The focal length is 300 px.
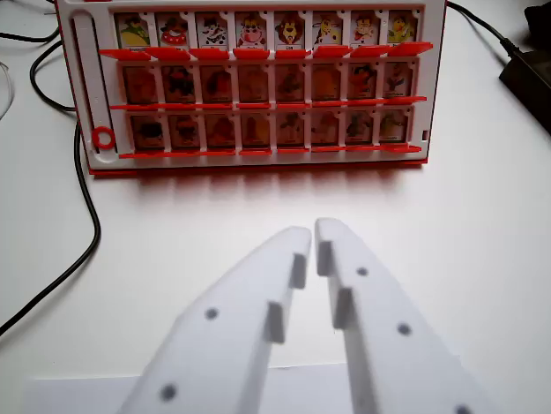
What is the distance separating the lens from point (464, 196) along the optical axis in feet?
0.900

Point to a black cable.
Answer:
(93, 214)

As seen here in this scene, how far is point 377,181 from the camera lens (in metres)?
0.282

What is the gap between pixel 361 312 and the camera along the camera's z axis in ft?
0.214

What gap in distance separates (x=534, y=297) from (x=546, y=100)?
0.690 ft

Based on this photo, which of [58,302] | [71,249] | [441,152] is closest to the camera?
[58,302]

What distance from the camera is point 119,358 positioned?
0.685 ft

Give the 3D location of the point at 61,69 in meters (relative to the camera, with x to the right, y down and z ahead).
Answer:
(-0.242, -0.156, 0.345)

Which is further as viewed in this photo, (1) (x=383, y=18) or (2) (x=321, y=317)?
(1) (x=383, y=18)

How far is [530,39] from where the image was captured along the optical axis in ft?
1.236

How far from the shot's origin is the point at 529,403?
19.5cm

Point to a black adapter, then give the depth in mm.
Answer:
(536, 70), 310 mm

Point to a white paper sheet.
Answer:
[84,396]

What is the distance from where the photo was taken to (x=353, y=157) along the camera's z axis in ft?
0.914

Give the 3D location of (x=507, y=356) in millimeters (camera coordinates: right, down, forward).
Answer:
(160, 103, 210)

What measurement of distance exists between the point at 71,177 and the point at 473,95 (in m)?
0.420

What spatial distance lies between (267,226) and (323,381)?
0.119 m

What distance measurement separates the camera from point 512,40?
1.230 ft

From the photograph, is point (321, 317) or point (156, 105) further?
point (156, 105)

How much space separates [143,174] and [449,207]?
0.277m
